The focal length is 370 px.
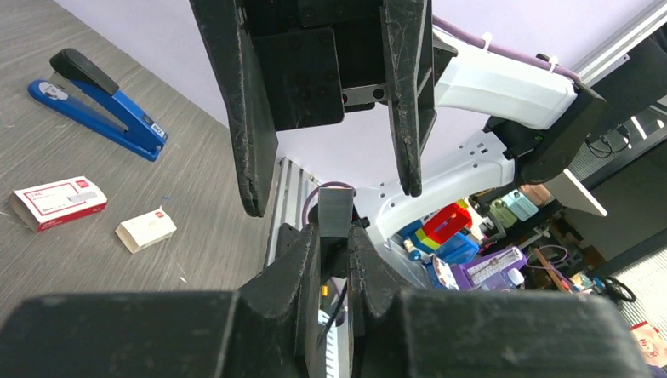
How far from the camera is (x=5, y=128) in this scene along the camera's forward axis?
368 millimetres

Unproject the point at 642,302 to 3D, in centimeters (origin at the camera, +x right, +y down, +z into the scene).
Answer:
(198.4, 72.9, 230.7)

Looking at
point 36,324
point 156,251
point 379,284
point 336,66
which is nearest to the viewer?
point 36,324

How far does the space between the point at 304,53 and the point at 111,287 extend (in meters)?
0.297

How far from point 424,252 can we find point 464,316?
89.5 centimetres

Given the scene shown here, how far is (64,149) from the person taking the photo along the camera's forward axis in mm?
402

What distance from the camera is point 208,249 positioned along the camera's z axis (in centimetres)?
45.7

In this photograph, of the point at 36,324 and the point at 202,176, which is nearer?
the point at 36,324

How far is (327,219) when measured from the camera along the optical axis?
138 mm

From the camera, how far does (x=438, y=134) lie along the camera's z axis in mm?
743

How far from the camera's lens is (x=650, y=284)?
2.322m

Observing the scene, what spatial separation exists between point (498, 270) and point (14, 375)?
90.3 centimetres

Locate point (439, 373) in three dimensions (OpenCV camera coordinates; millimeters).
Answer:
(9, 15, 30)

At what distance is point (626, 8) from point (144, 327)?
2.820ft

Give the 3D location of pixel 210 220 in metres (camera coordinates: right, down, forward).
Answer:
(-0.164, 0.043, 0.492)

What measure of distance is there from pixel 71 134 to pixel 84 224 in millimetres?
126

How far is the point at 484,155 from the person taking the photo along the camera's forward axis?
1.423 feet

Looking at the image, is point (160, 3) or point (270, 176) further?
point (160, 3)

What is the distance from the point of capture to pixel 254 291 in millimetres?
80

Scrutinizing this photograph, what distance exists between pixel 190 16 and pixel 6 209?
416 millimetres

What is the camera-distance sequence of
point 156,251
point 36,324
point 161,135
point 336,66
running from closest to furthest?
point 36,324 → point 336,66 → point 156,251 → point 161,135

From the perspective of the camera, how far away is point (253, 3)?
17.2 cm

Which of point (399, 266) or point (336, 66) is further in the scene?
point (399, 266)
